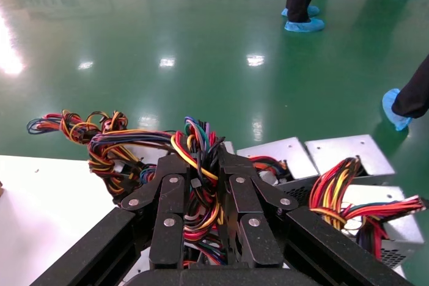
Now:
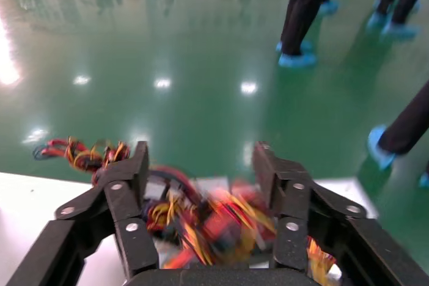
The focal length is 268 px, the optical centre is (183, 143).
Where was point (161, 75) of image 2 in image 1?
[164, 53]
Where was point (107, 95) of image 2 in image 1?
[110, 76]
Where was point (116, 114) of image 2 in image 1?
[120, 95]
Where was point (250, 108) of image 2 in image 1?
[257, 78]
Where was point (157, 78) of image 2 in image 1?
[160, 56]
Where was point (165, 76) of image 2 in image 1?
[168, 53]
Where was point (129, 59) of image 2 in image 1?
[130, 38]
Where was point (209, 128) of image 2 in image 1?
[216, 102]
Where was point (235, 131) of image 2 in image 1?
[242, 104]
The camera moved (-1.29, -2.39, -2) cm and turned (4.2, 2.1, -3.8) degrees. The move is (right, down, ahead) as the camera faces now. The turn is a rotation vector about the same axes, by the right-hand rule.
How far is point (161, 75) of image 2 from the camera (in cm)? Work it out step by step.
Match in image 1: (164, 53)
Lens distortion: small
With the camera's turn undone = (164, 53) rotated by (-4.2, -2.1, 3.8) degrees = (160, 73)
Shift in y = 73 - 75 = -2 px, too small to triangulate
Estimated depth ~ 240.5 cm
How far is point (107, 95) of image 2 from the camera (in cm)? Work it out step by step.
Match in image 1: (110, 76)
Lens distortion: small
With the camera's turn undone = (110, 76) rotated by (-4.2, -2.1, 3.8) degrees = (105, 91)
Shift in y = 91 - 95 = -4 px, too small to triangulate
Estimated depth ~ 219.5 cm
